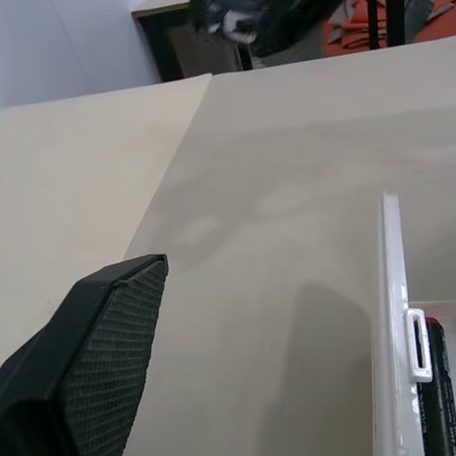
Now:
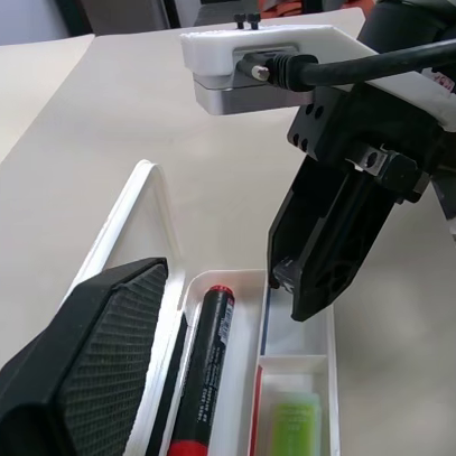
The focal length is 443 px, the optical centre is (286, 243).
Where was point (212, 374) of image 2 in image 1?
[452, 412]
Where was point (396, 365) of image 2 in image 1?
out of view
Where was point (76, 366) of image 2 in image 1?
on the gripper
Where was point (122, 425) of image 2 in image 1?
on the gripper
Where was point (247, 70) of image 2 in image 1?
moved
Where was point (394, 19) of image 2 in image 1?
moved
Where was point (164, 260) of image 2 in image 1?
on the gripper
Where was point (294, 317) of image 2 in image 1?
out of view
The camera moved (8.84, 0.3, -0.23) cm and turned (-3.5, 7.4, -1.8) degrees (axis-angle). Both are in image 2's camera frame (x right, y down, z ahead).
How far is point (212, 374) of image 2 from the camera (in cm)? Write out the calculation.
In image 1: (452, 412)
Lens distortion: small
With the camera's turn undone = (452, 412) rotated by (3.5, -7.4, 1.8) degrees = (382, 380)
Parallax in x = 382 - 212 = 170 px
Pixels from centre = 382 - 286 = 96 px
Depth = (focal length * move right - pixels from centre * move ahead) / parallax = (443 * 8.84 - 96 * (-0.23)) / 170 = (3916.12 - (-22.08)) / 170 = 3938.2 / 170 = 23.2 cm
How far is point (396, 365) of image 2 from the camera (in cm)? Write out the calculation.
In image 1: out of view, so can't triangulate
Estimated depth: about 24.1 cm
